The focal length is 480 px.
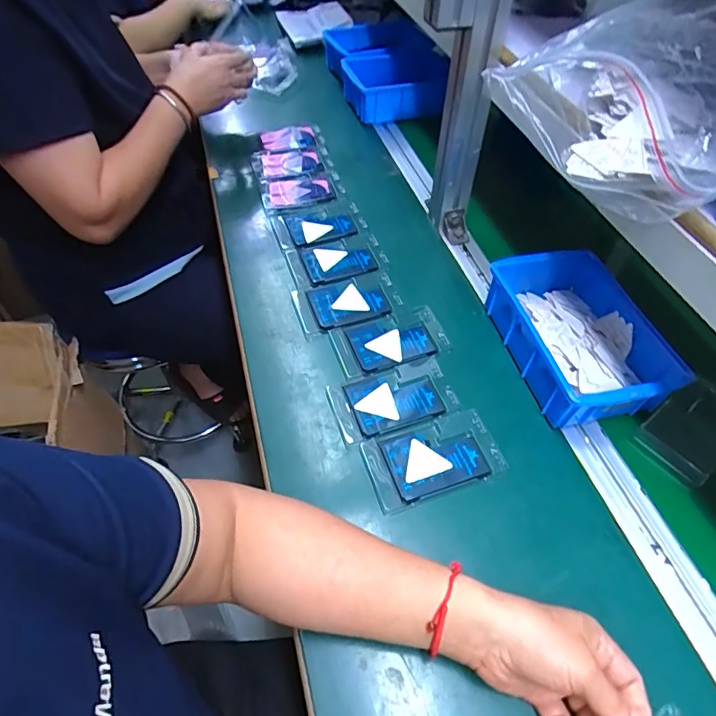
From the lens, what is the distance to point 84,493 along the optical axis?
259mm

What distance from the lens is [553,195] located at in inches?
30.11

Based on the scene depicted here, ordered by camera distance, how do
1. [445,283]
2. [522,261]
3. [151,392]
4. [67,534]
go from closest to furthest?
[67,534]
[522,261]
[445,283]
[151,392]

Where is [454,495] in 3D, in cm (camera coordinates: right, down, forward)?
(9.0, 12.8, 44.9)

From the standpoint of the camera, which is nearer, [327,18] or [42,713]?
[42,713]

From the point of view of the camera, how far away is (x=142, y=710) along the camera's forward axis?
0.769 feet

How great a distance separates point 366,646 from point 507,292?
36.3 cm

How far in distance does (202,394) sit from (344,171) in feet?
2.100

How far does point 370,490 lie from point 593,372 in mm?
259

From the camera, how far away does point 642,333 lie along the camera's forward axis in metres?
0.507

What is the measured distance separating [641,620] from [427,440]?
22.6 centimetres

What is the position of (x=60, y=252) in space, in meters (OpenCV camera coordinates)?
(-0.443, -0.157, 0.718)

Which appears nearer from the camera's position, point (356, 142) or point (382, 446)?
point (382, 446)

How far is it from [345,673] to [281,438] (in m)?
0.213

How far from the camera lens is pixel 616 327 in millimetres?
530

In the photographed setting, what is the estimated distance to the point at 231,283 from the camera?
0.643m

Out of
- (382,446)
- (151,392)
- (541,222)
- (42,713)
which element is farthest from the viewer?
(151,392)

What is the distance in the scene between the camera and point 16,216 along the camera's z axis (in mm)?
686

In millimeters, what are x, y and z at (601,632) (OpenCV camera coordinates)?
(170, 192, 337)

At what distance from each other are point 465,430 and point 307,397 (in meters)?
0.170

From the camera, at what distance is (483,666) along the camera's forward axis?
1.064ft

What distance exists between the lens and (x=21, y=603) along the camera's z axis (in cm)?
19.4

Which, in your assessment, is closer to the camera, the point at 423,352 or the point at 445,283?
the point at 423,352
